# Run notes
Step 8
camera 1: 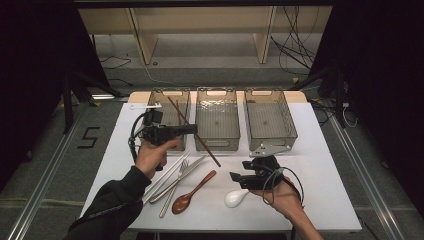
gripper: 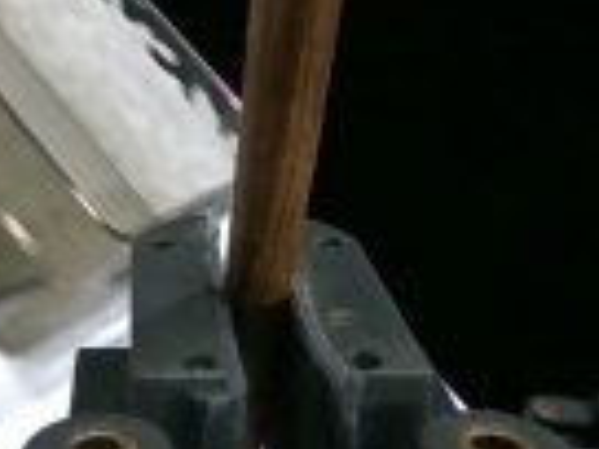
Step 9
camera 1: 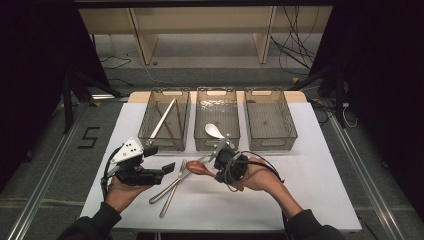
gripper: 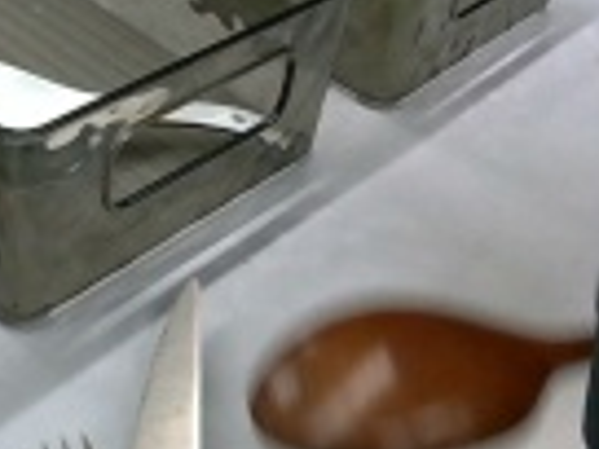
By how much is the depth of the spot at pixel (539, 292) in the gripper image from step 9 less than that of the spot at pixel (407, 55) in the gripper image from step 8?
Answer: 83.9 centimeters
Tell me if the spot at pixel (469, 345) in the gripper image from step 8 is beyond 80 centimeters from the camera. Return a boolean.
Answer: true
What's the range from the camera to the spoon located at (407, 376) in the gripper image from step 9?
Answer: 19.6 centimeters
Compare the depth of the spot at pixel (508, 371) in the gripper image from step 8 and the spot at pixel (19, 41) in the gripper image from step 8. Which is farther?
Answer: the spot at pixel (508, 371) in the gripper image from step 8
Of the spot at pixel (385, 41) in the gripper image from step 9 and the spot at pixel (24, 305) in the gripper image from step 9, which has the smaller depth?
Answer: the spot at pixel (24, 305) in the gripper image from step 9
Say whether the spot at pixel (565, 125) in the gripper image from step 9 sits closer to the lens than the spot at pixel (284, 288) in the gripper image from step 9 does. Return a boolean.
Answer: false
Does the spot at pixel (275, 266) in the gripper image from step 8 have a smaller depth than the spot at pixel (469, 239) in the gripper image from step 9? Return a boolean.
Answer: true
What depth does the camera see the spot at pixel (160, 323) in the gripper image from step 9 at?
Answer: 30.0 centimeters
